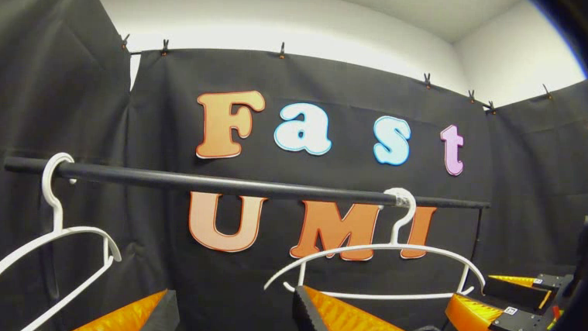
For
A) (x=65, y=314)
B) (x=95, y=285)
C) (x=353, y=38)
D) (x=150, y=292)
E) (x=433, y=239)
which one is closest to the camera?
(x=65, y=314)

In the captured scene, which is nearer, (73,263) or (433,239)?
(73,263)

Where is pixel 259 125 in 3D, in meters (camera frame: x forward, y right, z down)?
(1.021, -0.138, -0.193)

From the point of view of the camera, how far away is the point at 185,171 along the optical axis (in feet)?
3.122

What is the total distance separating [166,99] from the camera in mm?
999

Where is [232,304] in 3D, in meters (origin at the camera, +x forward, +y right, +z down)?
(0.875, -0.231, 0.669)

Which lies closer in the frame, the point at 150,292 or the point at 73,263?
the point at 73,263

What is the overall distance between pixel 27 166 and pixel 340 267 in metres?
1.058

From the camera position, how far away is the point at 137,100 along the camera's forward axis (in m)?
0.945

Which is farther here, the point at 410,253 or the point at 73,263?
the point at 410,253

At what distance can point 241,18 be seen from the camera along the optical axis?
46.28 inches

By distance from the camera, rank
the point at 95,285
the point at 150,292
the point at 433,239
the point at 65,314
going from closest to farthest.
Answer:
1. the point at 65,314
2. the point at 95,285
3. the point at 150,292
4. the point at 433,239

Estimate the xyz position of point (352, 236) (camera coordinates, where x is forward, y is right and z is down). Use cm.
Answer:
(96.9, 25.1, 32.4)

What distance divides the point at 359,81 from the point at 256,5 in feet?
2.713

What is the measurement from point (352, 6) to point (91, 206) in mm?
1926

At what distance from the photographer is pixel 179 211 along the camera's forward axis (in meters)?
0.912

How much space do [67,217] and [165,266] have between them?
0.523 m

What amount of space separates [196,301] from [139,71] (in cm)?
126.6

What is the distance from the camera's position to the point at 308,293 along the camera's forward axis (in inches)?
5.35

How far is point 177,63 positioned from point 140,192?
737mm

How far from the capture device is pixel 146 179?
20.8 cm

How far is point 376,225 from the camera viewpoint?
984mm

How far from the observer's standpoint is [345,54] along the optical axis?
1.216 m
